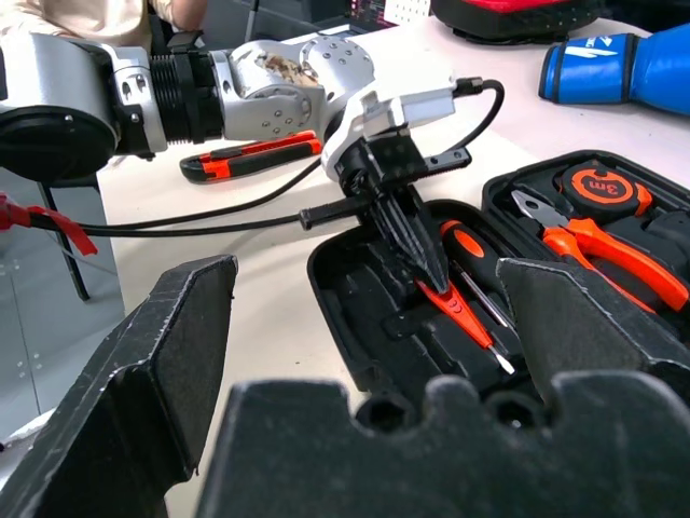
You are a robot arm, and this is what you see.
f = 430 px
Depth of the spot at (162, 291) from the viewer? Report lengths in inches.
2.8 in

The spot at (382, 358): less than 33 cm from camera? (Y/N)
Y

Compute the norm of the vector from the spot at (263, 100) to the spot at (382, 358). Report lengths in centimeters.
17.2 cm

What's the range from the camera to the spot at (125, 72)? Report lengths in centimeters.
24.2 cm

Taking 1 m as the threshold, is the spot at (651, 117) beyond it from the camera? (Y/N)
N

